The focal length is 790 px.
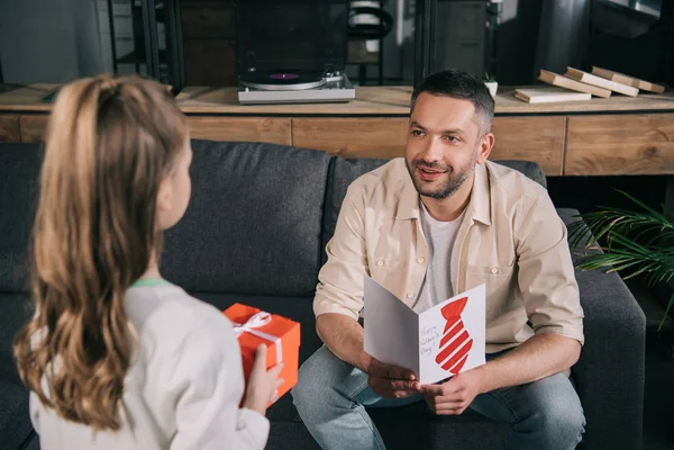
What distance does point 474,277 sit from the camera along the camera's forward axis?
1.80m

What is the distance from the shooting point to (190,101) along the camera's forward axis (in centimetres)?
274

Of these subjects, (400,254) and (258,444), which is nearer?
(258,444)

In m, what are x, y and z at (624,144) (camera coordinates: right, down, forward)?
(0.94, -0.26, 2.61)

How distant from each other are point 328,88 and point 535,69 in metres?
0.92

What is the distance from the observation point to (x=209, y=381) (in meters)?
0.97

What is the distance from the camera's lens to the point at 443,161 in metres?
1.73

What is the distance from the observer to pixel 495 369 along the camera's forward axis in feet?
5.28

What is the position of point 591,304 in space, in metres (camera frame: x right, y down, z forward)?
(0.58, 0.18, 1.81)

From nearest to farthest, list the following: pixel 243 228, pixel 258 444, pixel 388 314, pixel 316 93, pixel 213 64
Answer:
pixel 258 444 → pixel 388 314 → pixel 243 228 → pixel 316 93 → pixel 213 64

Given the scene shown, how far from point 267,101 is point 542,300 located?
1.29m

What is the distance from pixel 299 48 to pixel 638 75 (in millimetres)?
1246

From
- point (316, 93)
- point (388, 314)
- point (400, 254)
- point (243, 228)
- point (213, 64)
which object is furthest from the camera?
point (213, 64)

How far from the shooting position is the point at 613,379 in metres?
1.80

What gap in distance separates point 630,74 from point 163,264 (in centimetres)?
184

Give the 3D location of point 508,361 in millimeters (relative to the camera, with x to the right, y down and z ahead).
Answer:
(351, 279, 1625)

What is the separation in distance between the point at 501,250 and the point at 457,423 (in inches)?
15.7

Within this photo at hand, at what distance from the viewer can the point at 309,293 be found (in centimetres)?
220

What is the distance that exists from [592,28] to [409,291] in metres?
1.75

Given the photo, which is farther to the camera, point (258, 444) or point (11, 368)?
point (11, 368)

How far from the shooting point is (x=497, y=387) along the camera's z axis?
64.2 inches

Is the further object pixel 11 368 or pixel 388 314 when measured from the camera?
pixel 11 368

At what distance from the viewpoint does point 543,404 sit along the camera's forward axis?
5.37 ft
